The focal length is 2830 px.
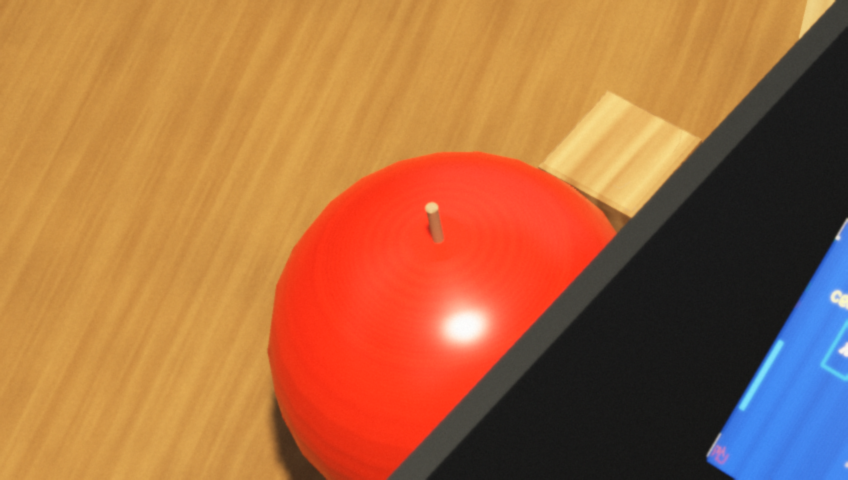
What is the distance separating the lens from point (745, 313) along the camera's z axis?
0.545 metres

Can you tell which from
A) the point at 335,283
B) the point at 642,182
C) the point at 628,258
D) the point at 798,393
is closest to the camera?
the point at 798,393

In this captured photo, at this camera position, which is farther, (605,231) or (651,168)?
(651,168)

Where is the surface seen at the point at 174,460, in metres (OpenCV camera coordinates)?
(-0.055, 0.049, 0.625)

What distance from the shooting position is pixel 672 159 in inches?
24.54

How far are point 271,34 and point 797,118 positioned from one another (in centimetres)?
20.7

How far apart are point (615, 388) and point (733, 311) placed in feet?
0.124

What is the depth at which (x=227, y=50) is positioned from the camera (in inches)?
27.31

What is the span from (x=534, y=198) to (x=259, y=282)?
103mm

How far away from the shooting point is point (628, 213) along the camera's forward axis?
0.617 metres

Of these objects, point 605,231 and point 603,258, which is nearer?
point 603,258

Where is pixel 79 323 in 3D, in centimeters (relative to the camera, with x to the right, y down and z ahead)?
(-7.9, 1.9, 65.0)

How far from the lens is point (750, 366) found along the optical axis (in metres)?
0.561

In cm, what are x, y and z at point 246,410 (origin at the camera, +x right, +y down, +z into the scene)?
(-4.0, 3.8, 63.0)

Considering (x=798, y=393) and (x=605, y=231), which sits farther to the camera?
(x=605, y=231)

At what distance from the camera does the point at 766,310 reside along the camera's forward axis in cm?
55.3

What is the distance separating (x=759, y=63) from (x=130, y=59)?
154mm

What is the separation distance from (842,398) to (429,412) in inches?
5.36

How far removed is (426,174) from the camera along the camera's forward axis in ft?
1.883

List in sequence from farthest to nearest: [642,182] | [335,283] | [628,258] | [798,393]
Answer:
[642,182] > [335,283] > [628,258] > [798,393]

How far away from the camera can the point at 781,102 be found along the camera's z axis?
1.675 ft

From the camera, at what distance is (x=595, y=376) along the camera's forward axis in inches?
19.88
